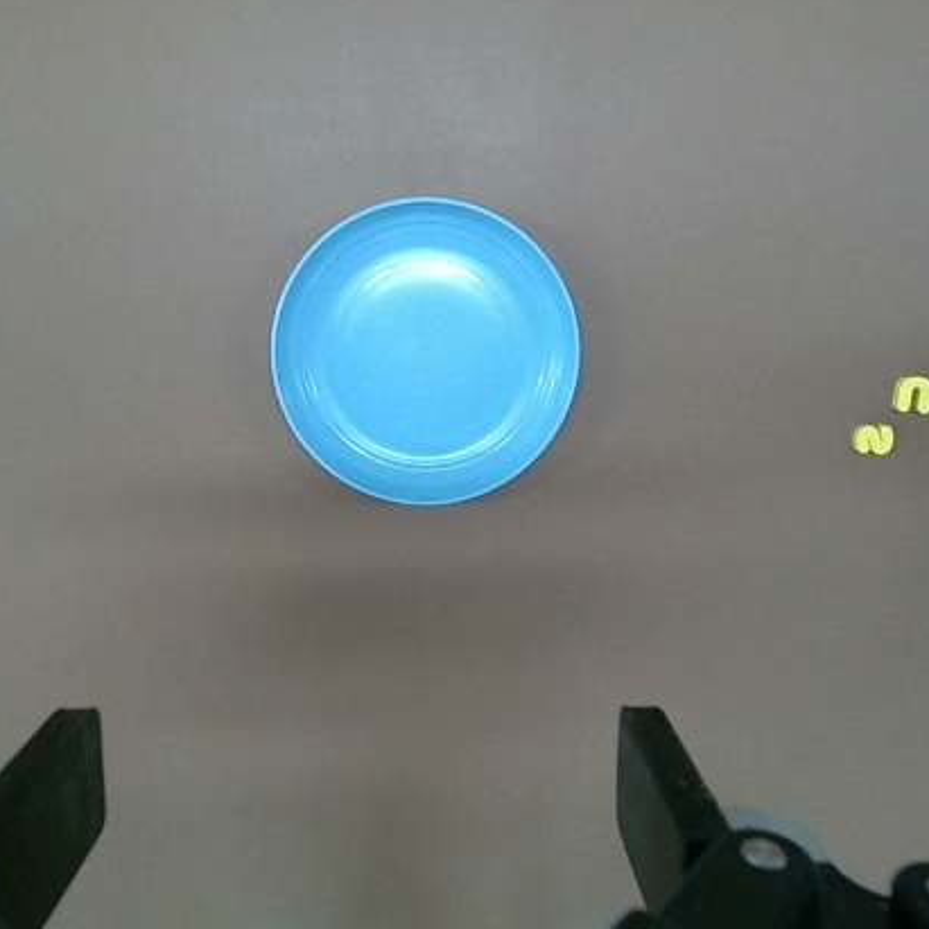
How far do the arm's fingertips sit from the blue plate at (423,335)?
Roughly 42.6 cm.
